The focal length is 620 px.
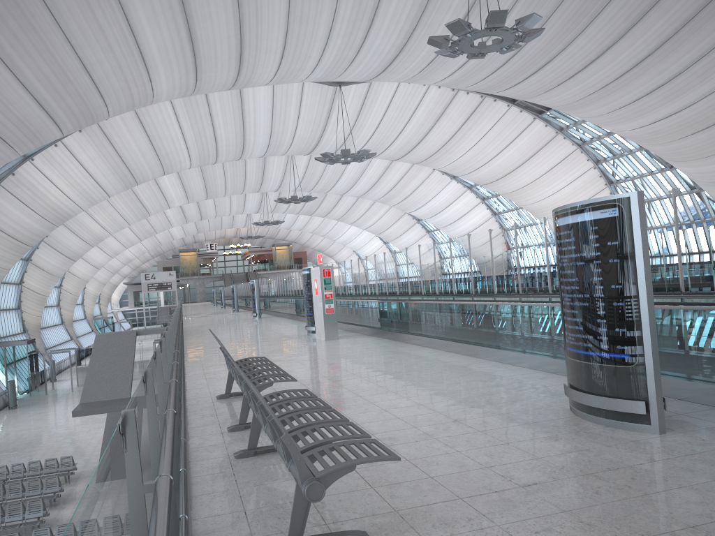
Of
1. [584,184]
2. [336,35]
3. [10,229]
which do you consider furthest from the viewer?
[584,184]

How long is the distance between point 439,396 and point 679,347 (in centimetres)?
249

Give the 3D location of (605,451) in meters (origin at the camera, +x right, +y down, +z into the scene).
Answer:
(1.78, 1.31, 4.44)

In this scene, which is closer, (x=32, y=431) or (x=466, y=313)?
(x=466, y=313)

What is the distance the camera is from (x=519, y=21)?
20.1 metres

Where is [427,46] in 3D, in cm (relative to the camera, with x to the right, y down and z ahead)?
(327, -1034, 2889)

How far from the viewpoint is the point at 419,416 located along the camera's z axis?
6041 mm

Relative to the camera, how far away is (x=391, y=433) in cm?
545

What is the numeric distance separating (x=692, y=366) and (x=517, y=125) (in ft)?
138

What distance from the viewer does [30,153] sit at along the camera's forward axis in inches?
1419

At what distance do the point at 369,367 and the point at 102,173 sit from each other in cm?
3589

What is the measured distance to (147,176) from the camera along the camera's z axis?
44499mm

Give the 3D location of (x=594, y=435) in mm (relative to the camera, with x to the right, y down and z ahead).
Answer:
(1860, 1318, 4859)

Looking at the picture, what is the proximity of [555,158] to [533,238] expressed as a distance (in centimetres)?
3957

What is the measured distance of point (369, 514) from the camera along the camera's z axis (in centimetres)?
360

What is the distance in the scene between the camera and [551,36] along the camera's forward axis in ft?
94.0

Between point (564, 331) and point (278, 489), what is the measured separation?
9.87 feet

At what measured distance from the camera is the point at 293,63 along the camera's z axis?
2871 centimetres

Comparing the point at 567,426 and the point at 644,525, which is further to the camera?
the point at 567,426

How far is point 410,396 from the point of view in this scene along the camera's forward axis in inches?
278

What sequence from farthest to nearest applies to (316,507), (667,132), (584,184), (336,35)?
(584,184) → (667,132) → (336,35) → (316,507)

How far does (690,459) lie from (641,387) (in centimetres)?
79

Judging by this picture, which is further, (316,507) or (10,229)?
(10,229)
